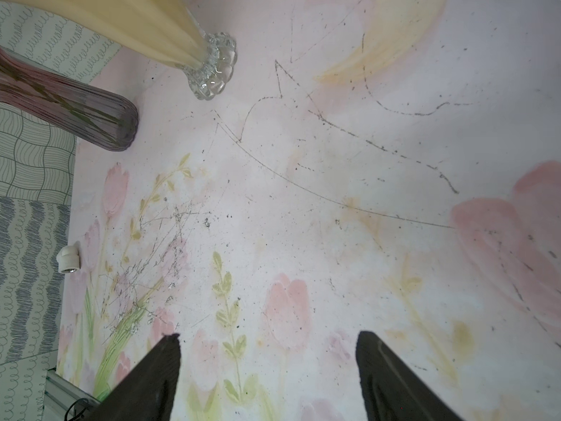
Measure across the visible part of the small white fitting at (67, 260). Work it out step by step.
Physical size ≈ 5.8 cm
Edge pixels: (66, 246), (69, 273)
Size in pixels = sqrt((69 - 66)^2 + (273 - 246)^2) = 27 px
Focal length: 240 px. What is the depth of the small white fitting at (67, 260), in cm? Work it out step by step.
Depth = focal length * physical size / size in pixels = 240 * 5.8 / 27 = 51.6 cm
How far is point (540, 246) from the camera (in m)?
0.15
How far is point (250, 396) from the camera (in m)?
0.26
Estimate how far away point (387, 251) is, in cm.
20.0
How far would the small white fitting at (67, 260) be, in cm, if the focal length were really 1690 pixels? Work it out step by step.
Depth = focal length * physical size / size in pixels = 1690 * 5.8 / 27 = 363.0 cm
